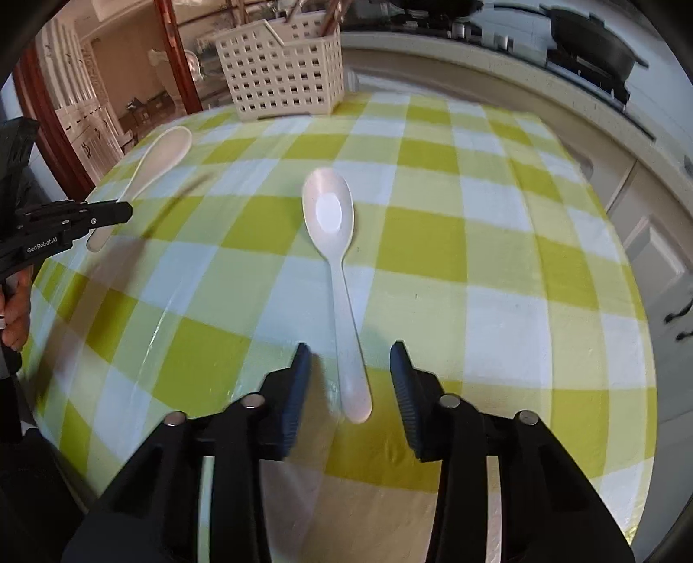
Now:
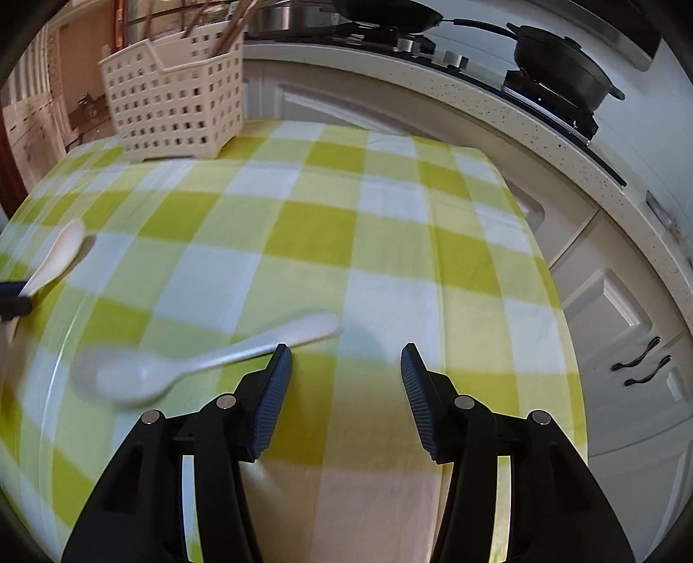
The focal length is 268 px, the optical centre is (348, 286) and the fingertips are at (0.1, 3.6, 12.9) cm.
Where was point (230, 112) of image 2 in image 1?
[337, 82]
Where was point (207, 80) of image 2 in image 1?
[324, 53]
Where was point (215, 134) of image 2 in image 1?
[330, 96]
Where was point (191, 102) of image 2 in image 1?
[310, 70]
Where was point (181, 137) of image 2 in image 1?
[300, 98]
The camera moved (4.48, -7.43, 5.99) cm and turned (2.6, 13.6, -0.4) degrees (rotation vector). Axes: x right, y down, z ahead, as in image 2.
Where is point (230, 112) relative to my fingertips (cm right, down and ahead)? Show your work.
Match in image 1: (337, 82)
Lens distortion: too large to triangulate
Estimated depth ≈ 21.7 cm
Right of the camera ≈ -12.4 cm
Down from the camera ≈ -18.3 cm
From the fingertips = (right, down, depth) - fingertips = (-12.4, -18.3, 21.7) - (0.1, 3.6, 12.9) = (-12.5, -21.9, 8.8) cm
If I closed now, would that point be between the fingertips? no
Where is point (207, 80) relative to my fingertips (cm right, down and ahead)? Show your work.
Match in image 1: (324, 53)
Lens distortion: too large to triangulate
Estimated depth ≈ 15.4 cm
Right of the camera ≈ -12.2 cm
Down from the camera ≈ -17.7 cm
From the fingertips = (right, down, depth) - fingertips = (-12.2, -17.7, 15.4) - (0.1, 3.6, 12.9) = (-12.3, -21.3, 2.5) cm
If I closed now, would that point be between the fingertips? no
